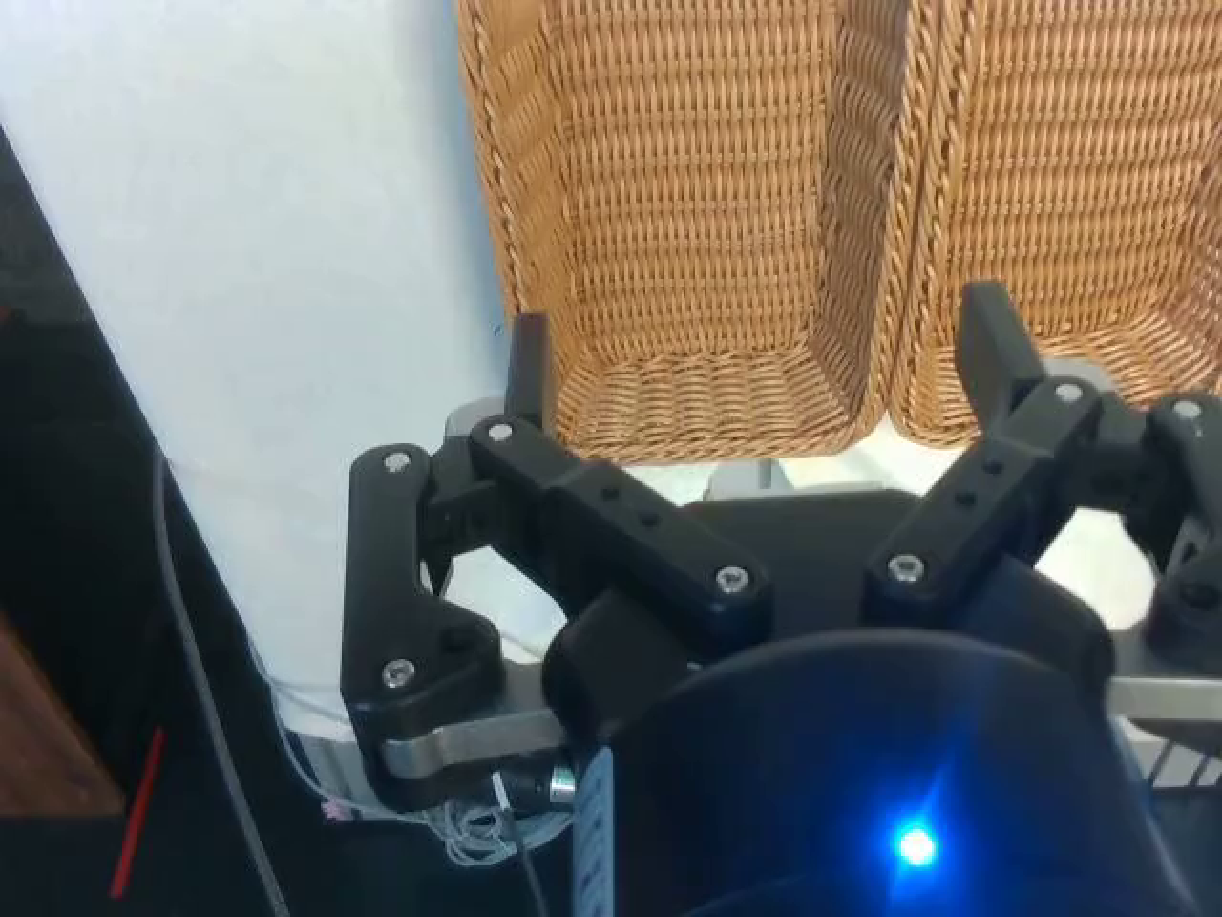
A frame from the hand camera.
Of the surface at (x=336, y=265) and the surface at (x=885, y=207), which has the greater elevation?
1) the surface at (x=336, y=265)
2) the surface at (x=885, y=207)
2
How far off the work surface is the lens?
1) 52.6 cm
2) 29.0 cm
1
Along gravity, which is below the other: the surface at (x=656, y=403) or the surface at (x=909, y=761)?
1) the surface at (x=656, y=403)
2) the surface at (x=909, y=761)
1
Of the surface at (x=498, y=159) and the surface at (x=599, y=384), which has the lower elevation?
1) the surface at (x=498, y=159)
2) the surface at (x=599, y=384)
2
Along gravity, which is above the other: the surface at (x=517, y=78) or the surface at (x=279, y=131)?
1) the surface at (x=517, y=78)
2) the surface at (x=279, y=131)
1
